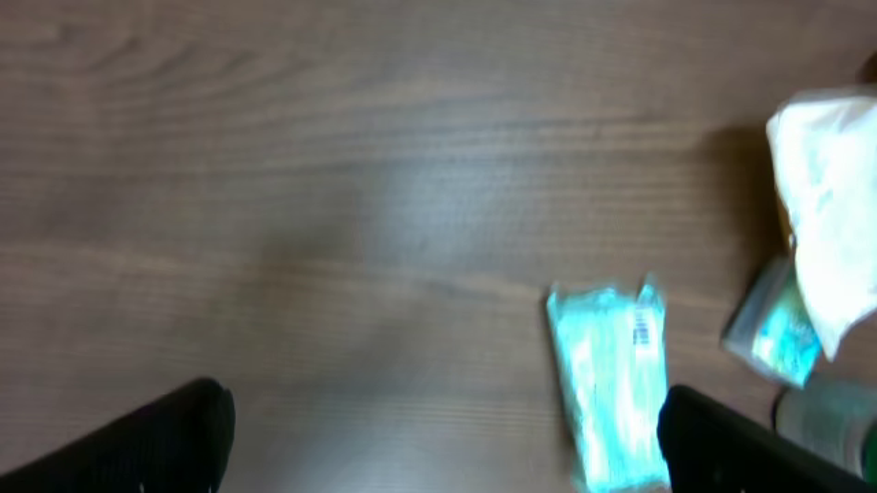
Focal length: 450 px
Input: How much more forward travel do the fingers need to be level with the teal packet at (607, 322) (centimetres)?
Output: Estimated 15.9 cm.
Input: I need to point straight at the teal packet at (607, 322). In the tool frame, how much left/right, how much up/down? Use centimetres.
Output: The gripper should go 10.6 cm to the right and 9.2 cm down.
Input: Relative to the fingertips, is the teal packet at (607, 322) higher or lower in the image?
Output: In the image, the teal packet at (607, 322) appears higher than the fingertips.
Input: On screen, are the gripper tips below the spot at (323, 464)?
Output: No.
